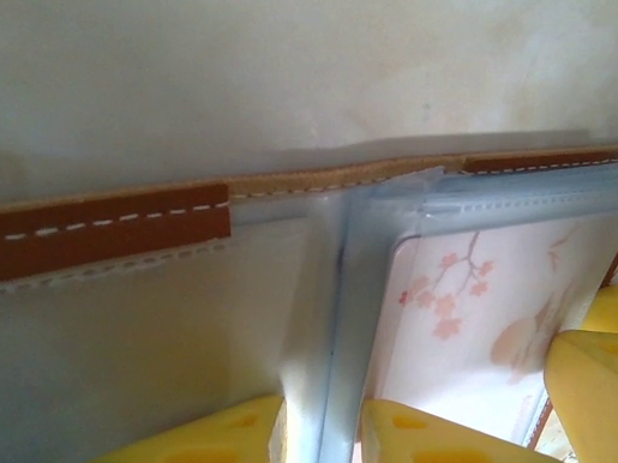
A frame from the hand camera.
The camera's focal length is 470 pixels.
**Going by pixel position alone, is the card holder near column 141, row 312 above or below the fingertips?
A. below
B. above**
B

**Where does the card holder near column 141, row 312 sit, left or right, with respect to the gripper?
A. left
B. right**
A

